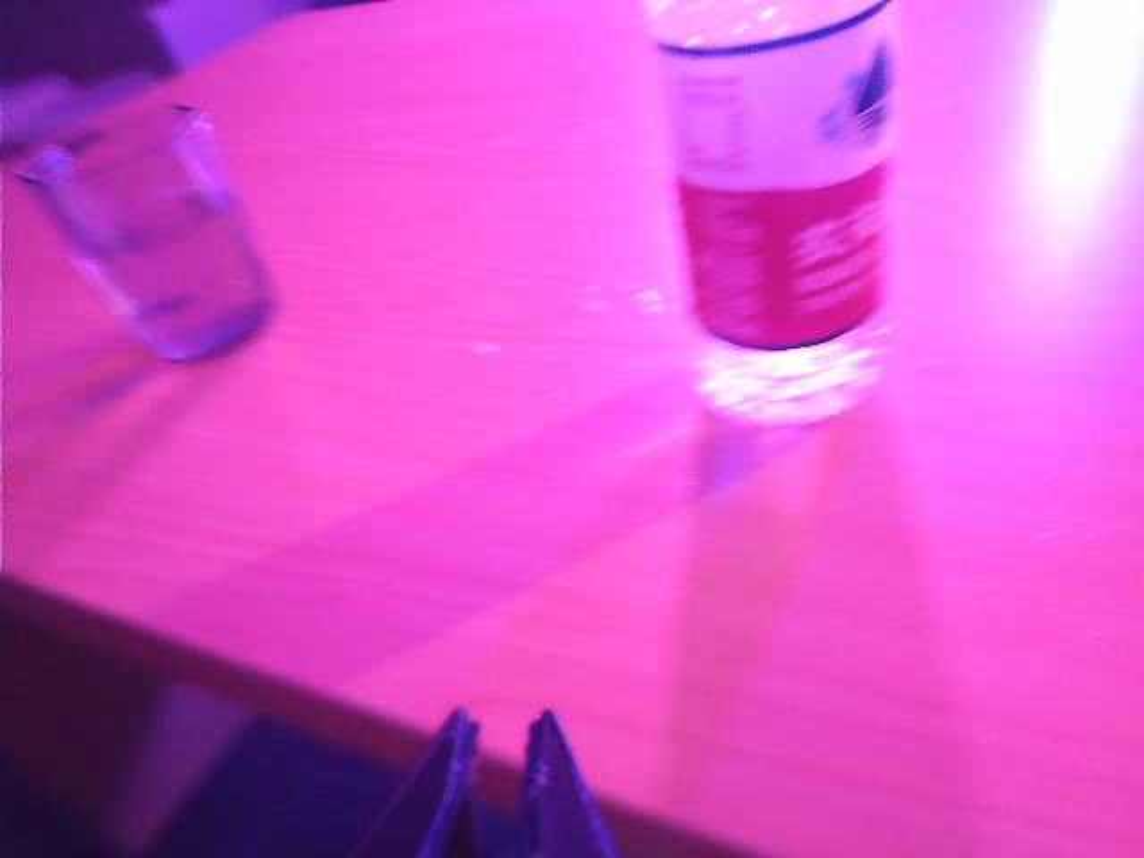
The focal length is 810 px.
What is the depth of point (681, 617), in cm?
23.2
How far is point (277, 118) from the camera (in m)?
0.681
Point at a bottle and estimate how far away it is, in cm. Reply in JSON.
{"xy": [780, 84], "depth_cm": 20.4}
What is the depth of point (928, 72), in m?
0.476
